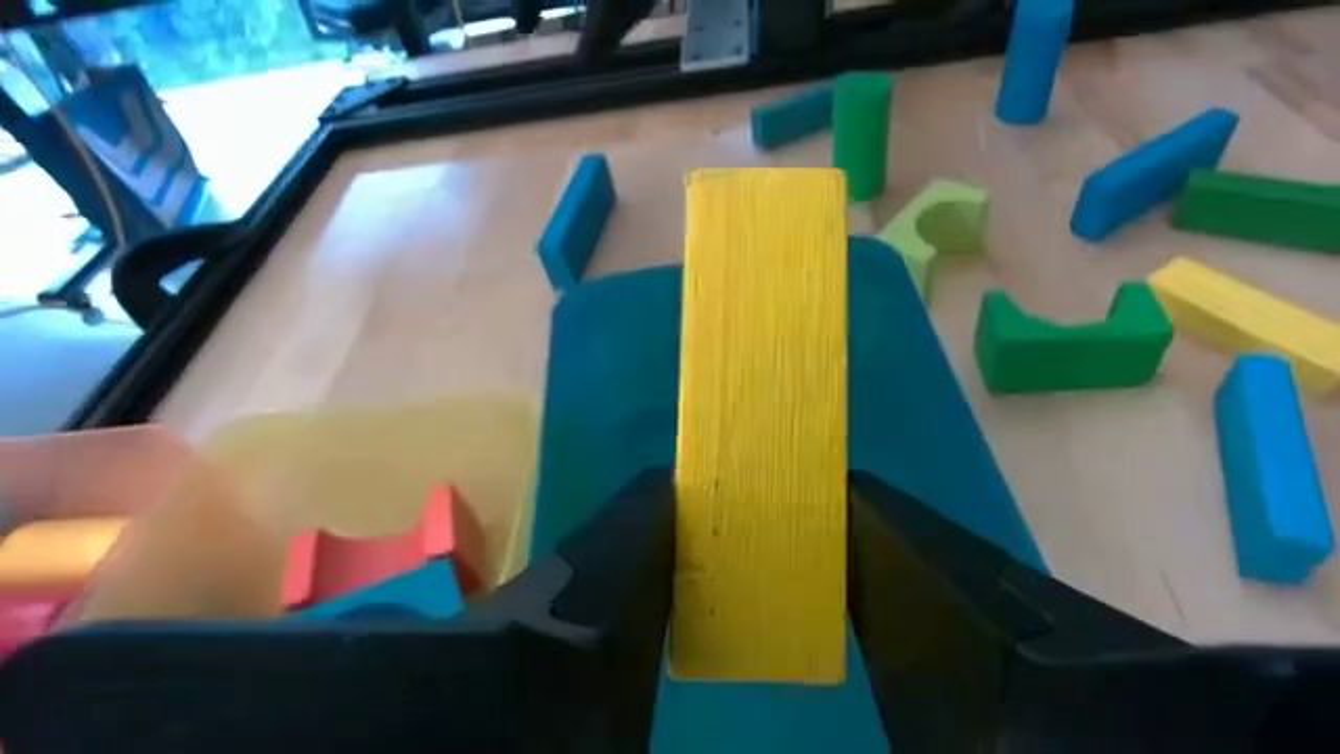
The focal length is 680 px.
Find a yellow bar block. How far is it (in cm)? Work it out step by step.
Location: (761, 461)
Endpoints: (757, 679), (763, 170)
Span in the image = sqrt((763 - 757)**2 + (679 - 170)**2) = 509 px
Physical span ~ 7.4 cm
Distance from the camera = focal length * physical span / span in the image = 680 * 7.4 / 509 = 9.9 cm
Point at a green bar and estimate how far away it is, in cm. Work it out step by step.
Location: (863, 91)
Endpoints: (862, 74), (862, 200)
Span in the image = 200 - 74 = 126 px
Physical span ~ 6.4 cm
Distance from the camera = focal length * physical span / span in the image = 680 * 6.4 / 126 = 34.5 cm
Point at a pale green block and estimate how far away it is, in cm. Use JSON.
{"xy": [936, 227], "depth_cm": 32.0}
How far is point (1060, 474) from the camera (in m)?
0.242
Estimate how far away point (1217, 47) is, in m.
0.424
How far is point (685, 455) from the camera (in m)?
0.098
